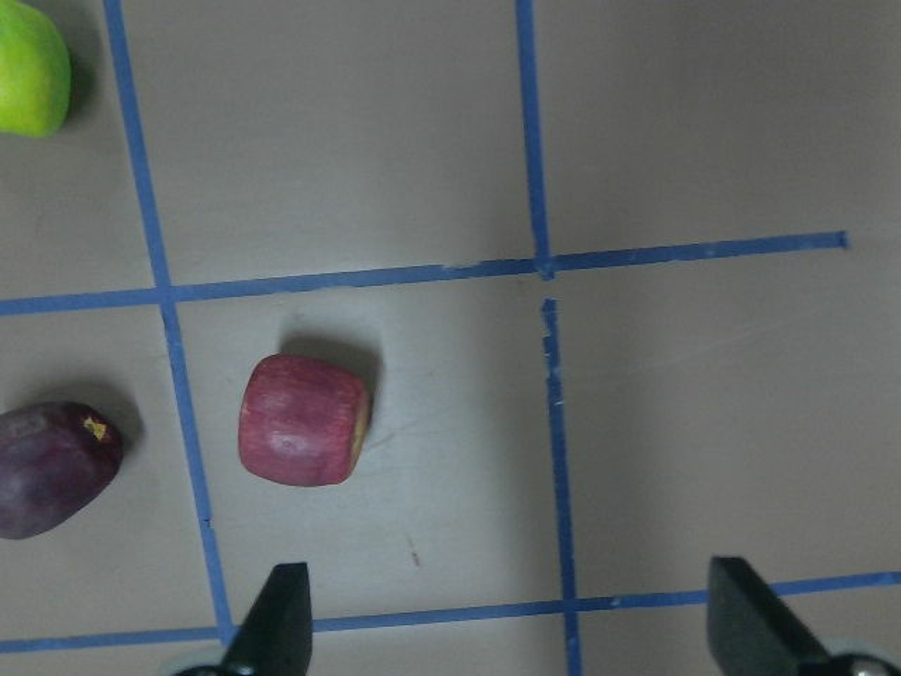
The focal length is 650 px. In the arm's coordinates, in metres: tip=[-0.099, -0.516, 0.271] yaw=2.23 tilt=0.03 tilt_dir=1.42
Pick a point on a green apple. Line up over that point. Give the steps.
Green apple: pixel (35, 71)
Where the gripper would land: (468, 375)
Gap right in the image ~ -0.223 m
Gap up in the image ~ 0.176 m
Image right, in the arm's axes = (cos(yaw), sin(yaw)) = (cos(2.23), sin(2.23)) = (-0.612, 0.790)
Image up, in the arm's axes = (-sin(yaw), cos(yaw)) = (-0.790, -0.612)
Move = gap right * image right + gap up * image up = -0.223 * (-0.612, 0.790) + 0.176 * (-0.790, -0.612) = (-0.003, -0.284) m
Goal = tip + move = (-0.099, -0.516) + (-0.003, -0.284) = (-0.102, -0.800) m
Length of the move = sqrt((-0.003)**2 + (-0.284)**2) = 0.284 m
Lined up already (within 0.02 m)? 0.284 >= 0.02, so no
